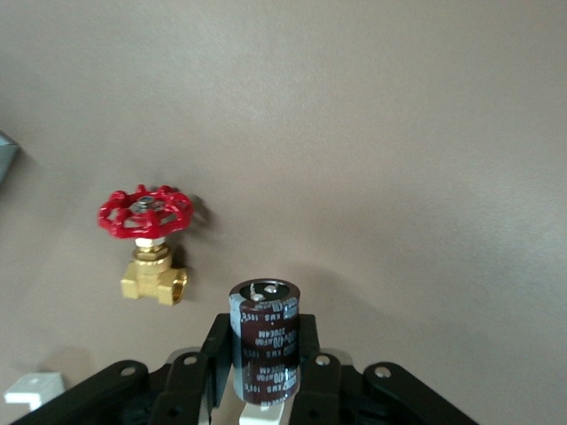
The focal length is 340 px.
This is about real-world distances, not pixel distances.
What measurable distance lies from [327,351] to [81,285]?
20.5cm

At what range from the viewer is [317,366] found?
0.376 feet

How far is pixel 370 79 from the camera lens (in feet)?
0.648

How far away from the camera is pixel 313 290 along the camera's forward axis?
8.93 inches

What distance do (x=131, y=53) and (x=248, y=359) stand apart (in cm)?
19.2

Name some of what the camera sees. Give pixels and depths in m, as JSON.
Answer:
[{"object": "capacitor", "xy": [264, 340], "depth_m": 0.136}, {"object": "brass valve", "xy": [151, 243], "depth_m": 0.205}]

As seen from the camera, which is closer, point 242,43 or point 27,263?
point 242,43

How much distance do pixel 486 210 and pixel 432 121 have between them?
0.205 feet

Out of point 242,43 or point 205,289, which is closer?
point 242,43

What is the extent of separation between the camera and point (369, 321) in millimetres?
227

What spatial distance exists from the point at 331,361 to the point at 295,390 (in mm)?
42

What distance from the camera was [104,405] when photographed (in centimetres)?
9.6

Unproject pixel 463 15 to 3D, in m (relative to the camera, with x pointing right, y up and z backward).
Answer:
(0.097, 0.110, -0.186)

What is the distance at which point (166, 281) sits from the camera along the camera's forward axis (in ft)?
0.702

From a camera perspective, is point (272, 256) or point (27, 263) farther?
point (27, 263)

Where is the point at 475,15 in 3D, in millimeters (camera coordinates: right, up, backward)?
(103, 109, -185)

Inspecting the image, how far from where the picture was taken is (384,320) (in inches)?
8.88

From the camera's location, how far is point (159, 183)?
8.87 inches
